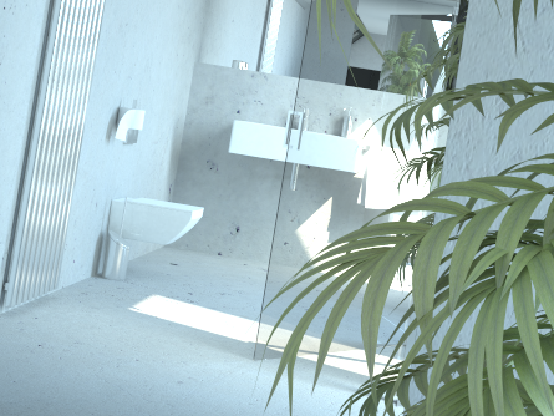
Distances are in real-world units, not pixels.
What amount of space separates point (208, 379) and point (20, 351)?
337 millimetres

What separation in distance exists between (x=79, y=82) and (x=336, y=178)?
19.3 inches

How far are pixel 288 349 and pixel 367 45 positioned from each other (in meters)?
1.29

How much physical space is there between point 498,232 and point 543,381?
0.12m

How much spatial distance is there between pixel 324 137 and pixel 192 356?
451 mm

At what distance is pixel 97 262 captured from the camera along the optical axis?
202cm

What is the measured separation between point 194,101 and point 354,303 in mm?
455

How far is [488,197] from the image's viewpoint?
753 millimetres

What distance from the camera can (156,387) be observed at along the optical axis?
6.64 feet

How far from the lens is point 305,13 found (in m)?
1.94

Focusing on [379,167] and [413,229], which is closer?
[413,229]

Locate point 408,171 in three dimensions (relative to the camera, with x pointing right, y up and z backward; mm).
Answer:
(232, 64, -1936)

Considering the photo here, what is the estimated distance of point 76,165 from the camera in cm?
202

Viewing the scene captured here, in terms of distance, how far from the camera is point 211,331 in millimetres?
2003

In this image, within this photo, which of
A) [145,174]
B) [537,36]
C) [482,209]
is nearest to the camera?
[482,209]

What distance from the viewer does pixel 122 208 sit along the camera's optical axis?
6.60ft

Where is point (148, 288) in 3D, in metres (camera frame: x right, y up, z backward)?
(-0.22, -0.14, -2.01)

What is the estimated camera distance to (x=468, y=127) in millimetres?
1902

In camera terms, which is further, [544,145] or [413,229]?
[544,145]

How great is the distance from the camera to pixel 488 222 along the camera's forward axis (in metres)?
0.71

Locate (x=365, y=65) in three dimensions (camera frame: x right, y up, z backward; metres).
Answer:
(0.16, 0.25, -1.94)

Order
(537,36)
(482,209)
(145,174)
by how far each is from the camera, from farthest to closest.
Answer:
(145,174) > (537,36) > (482,209)

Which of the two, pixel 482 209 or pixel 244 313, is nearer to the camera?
pixel 482 209
